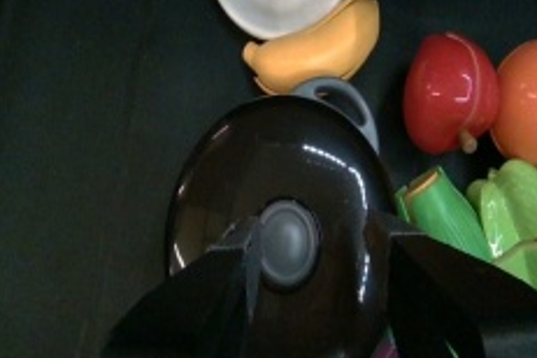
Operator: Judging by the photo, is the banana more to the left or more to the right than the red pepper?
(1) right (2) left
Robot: 2
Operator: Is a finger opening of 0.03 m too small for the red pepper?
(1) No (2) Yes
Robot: 2
